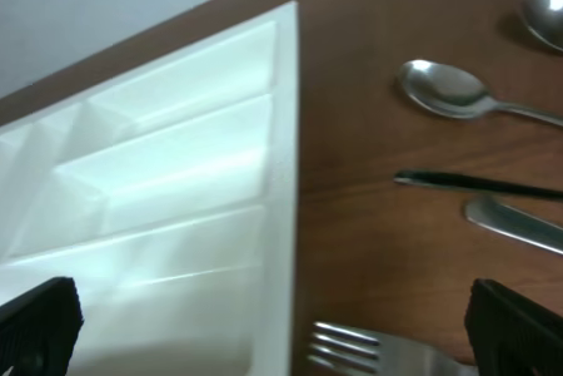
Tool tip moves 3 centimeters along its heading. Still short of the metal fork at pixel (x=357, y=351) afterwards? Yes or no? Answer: Yes
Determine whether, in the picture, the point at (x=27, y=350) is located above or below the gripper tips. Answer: Below
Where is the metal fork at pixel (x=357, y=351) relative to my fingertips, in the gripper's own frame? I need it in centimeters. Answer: Right: 4.6 centimeters, down: 11.3 centimeters, forward: 7.7 centimeters
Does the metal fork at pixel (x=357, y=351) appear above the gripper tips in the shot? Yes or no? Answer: No
